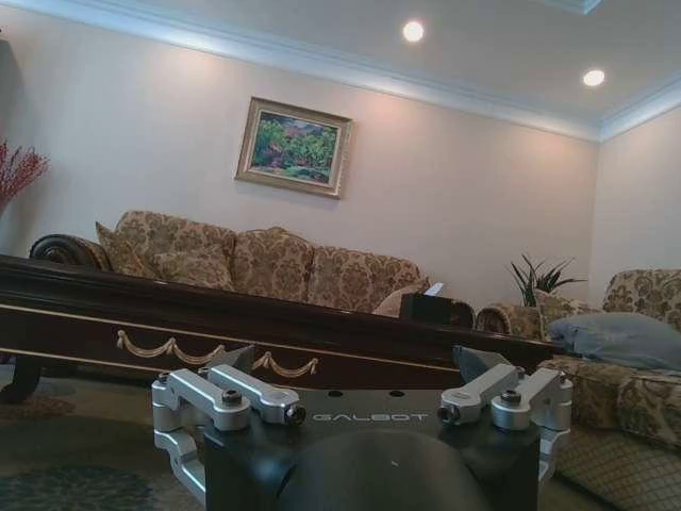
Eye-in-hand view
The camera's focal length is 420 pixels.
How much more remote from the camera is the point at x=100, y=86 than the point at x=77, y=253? 0.93 m.
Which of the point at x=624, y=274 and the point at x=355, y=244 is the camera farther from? The point at x=355, y=244.
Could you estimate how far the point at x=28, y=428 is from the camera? 1.21 m.
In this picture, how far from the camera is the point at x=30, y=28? 2.79 m.
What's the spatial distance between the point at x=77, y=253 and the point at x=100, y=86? 1.54 m.
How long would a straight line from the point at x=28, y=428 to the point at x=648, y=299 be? 2.40 m.
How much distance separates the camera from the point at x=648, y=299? 1.84 m.
